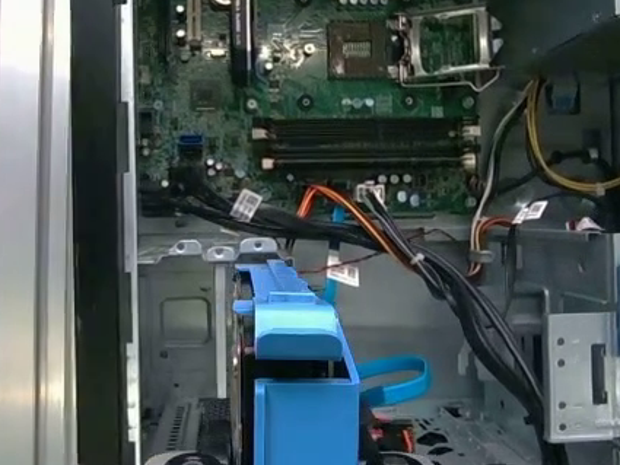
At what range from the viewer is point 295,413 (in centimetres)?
11.1

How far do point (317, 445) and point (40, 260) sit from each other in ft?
1.18

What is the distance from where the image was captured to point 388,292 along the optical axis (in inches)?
17.59

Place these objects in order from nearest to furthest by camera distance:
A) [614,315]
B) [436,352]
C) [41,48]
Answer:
[614,315] < [41,48] < [436,352]

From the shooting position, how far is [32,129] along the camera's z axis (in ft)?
1.33

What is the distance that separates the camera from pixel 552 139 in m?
0.45

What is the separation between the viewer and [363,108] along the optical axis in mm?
419

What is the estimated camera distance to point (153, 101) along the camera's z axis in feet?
1.30

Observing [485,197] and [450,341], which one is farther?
[450,341]

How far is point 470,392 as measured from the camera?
45.5 centimetres

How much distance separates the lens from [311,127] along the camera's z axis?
0.41 meters

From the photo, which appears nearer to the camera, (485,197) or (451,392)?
(485,197)

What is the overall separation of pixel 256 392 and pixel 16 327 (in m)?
0.36

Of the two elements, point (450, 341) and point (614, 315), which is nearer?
point (614, 315)

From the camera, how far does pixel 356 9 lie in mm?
416

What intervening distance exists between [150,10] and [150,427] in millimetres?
288

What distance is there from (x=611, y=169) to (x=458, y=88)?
0.13 meters

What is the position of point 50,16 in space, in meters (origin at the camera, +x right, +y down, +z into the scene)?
(-0.193, -0.161, 0.404)

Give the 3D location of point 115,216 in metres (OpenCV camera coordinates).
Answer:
(-0.085, -0.007, 0.246)

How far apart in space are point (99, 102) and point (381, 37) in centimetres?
24.0

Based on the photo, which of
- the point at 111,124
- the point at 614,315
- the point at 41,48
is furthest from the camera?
the point at 41,48

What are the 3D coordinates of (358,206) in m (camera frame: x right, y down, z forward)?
(0.031, -0.018, 0.394)

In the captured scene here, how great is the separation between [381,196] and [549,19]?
0.475 ft
